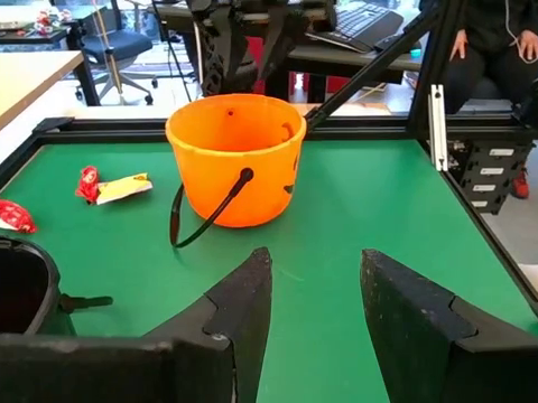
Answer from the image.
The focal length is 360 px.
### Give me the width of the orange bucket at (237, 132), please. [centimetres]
14.8 cm.

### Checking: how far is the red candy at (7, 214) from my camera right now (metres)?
0.497 m.

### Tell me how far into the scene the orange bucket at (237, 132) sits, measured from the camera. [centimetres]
56.0 cm.

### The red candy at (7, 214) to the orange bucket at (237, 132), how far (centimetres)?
34.2 cm.

